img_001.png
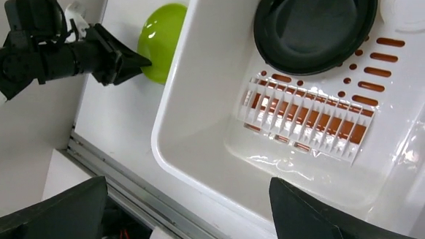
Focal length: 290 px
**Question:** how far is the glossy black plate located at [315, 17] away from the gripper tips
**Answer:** 33.0 centimeters.

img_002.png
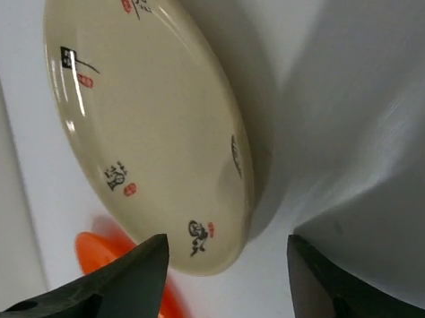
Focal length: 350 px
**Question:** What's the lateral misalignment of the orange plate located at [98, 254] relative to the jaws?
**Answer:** Left by 11.8 centimeters.

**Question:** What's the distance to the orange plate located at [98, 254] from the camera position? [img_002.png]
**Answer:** 30.5 centimeters.

